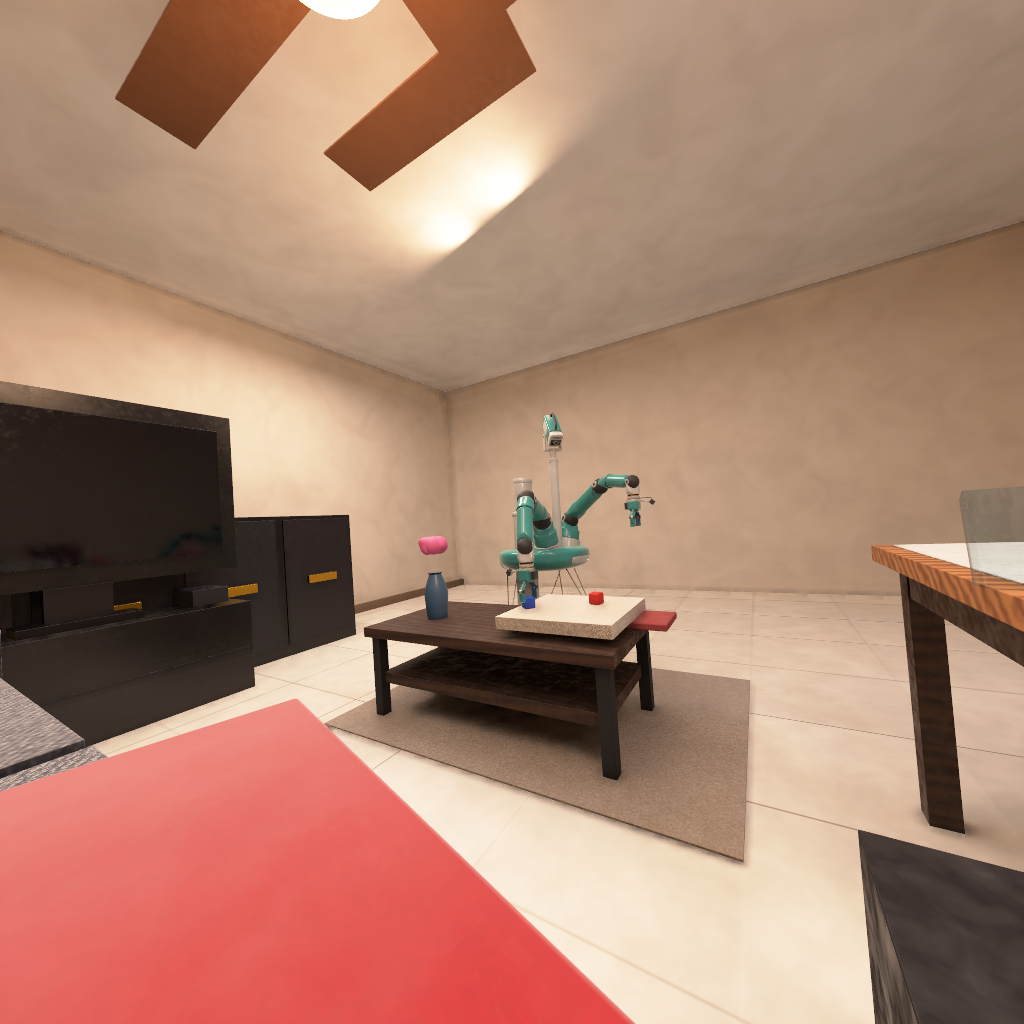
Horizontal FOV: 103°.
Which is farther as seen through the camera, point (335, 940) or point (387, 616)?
point (387, 616)

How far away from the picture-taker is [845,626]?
2799mm

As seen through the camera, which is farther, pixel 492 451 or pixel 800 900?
pixel 492 451

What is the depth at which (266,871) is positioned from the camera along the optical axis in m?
0.200

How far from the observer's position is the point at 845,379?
3.711 m

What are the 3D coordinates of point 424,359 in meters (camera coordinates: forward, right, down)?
(4.940, -1.074, -1.871)

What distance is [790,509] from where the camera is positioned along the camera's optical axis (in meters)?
3.942

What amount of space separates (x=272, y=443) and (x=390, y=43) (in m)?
3.122

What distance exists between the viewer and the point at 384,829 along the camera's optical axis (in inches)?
8.78

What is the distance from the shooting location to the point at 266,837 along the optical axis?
22.3 cm

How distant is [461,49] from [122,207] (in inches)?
94.02

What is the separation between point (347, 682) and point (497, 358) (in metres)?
4.051

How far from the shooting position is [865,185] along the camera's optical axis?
2.672 meters

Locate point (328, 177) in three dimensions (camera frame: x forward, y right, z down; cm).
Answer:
(233.2, -106.3, -193.8)

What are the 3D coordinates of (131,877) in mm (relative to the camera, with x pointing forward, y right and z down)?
(202, -191, 184)

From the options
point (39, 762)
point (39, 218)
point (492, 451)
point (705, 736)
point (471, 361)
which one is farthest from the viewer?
point (492, 451)

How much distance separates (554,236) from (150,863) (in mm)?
3550

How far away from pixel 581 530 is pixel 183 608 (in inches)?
154.16

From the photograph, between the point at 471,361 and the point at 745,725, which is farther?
the point at 471,361

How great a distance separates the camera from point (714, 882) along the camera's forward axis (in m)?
0.954

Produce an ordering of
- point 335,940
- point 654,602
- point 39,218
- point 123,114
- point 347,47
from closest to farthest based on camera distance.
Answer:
point 335,940 → point 347,47 → point 123,114 → point 39,218 → point 654,602

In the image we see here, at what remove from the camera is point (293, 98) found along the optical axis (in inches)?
74.78

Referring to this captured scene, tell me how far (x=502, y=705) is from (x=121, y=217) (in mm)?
3656
